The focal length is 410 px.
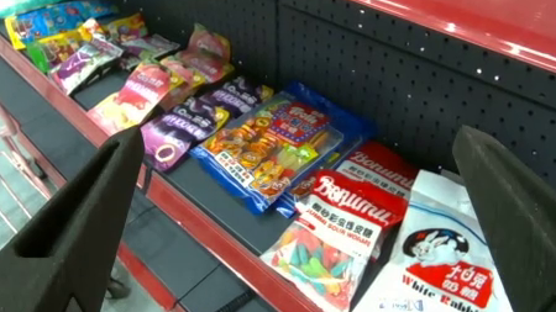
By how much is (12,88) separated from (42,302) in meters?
1.710

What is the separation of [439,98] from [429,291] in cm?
26.2

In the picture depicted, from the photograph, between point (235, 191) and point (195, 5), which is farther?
point (195, 5)

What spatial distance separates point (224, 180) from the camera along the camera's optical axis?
587 mm

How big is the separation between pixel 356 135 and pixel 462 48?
20.4 cm

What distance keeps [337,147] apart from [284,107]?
11.6 centimetres

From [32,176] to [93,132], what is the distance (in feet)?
1.971

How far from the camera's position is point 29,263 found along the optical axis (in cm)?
7.4

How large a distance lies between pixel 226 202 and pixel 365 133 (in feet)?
0.820

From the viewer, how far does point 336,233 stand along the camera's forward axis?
511mm

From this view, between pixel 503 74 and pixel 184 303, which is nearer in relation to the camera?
pixel 503 74

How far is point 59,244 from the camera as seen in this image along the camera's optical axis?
0.272 ft

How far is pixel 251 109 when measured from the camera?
2.249 feet

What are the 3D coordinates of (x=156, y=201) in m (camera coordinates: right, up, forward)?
(-0.189, -0.072, 0.626)

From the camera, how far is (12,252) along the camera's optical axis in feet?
0.248

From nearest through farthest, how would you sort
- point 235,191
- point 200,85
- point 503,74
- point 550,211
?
point 550,211 → point 503,74 → point 235,191 → point 200,85

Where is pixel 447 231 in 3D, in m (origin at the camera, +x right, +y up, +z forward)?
(0.203, -0.091, 0.491)

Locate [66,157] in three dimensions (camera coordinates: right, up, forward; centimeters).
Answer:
(-66.0, -0.5, 124.1)

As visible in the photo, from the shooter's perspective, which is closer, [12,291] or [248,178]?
[12,291]

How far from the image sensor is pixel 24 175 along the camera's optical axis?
1211mm

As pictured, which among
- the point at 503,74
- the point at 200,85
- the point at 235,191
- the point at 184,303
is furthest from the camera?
the point at 184,303

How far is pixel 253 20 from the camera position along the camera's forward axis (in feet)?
2.402

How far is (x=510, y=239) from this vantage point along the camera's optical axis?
98 millimetres
